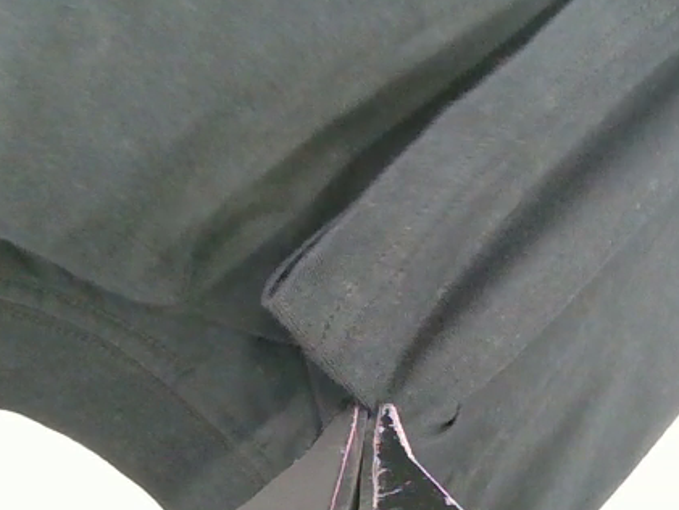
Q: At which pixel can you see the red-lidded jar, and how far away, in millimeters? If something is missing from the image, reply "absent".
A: absent
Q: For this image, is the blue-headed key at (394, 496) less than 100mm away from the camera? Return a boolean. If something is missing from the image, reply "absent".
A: absent
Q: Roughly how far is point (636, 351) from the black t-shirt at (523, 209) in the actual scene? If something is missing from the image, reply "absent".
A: 85mm
